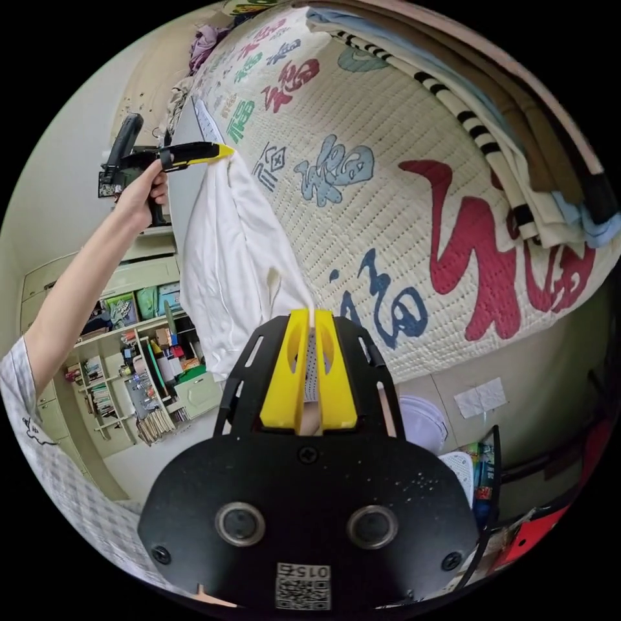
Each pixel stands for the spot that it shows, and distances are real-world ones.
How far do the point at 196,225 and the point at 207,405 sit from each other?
211.3 centimetres

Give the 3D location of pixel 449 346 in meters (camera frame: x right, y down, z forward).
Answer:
(0.124, 0.028, 0.138)

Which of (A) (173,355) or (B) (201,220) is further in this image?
(A) (173,355)

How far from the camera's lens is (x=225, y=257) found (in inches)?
10.68

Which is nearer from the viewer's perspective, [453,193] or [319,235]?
[453,193]

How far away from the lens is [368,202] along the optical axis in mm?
141

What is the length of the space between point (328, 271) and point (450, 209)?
134 mm

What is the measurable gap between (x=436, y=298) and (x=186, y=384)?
228.5 centimetres

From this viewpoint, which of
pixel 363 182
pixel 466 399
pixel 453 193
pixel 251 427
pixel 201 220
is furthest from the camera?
pixel 466 399

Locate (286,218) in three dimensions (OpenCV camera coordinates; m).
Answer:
(-0.035, -0.123, 0.214)

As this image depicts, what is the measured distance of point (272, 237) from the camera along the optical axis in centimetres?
22.3

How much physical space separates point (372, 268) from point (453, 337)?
0.10 meters

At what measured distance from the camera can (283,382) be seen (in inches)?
2.84

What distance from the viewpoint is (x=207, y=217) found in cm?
30.2

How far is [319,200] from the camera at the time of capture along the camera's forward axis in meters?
0.17

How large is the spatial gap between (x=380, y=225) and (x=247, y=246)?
193 millimetres

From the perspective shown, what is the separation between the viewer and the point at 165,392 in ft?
5.02

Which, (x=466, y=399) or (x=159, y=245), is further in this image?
(x=159, y=245)

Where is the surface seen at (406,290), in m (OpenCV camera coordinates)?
(0.080, -0.022, 0.145)

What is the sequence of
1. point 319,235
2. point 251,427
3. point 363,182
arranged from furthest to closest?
point 319,235 > point 363,182 > point 251,427

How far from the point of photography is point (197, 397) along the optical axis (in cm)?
170.1

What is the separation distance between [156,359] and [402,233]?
8.638ft

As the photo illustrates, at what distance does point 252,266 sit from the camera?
252 mm
